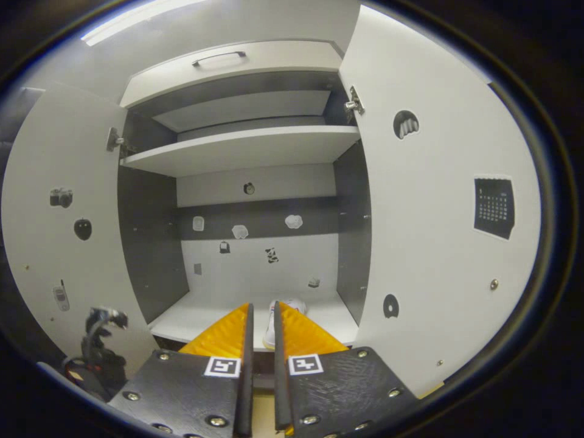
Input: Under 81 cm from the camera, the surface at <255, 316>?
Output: yes
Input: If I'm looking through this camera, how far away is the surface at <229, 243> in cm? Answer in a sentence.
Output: Relative to the camera, the surface at <229, 243> sits at a depth of 56.7 cm.
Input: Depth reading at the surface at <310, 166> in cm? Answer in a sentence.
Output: The picture puts the surface at <310, 166> at a depth of 57.4 cm.
